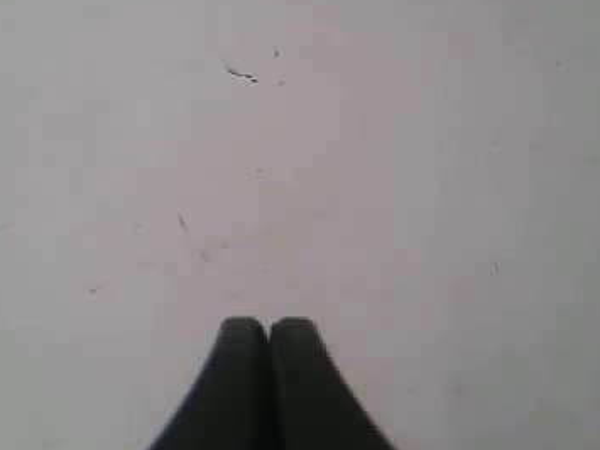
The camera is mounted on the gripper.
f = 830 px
Range to the spot at (477, 405)? Use inches. No need to be exact.

9 inches

Need depth of the spot at (70, 219) from the camera. Use inches. No need to be exact.

11 inches

Give me the direct distance from the spot at (534, 256) to the spot at (97, 153). Use inches. No need to be exact.

6 inches

Can you tell if the spot at (587, 87) is more than 20 inches away from the camera? (Y/N)

N

Depth estimate for the spot at (534, 256), please. Use inches. No need to be exact.

10 inches

